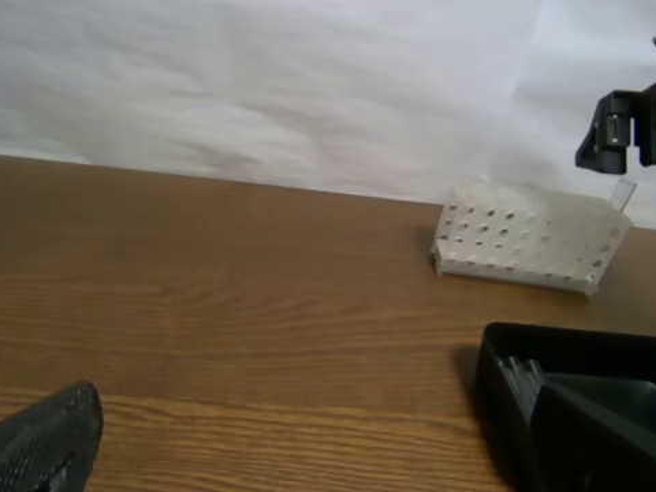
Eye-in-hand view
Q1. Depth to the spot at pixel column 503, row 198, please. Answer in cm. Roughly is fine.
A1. The camera is 46 cm from the spot at pixel column 503, row 198.

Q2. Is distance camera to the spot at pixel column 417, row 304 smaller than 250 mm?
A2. no

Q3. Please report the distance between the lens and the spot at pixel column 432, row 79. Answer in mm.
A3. 567 mm.

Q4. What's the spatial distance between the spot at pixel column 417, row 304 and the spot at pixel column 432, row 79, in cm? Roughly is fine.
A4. 30 cm or so.

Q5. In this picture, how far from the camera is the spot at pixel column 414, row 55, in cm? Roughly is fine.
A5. About 55 cm from the camera.

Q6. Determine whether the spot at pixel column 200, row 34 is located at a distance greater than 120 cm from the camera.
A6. no

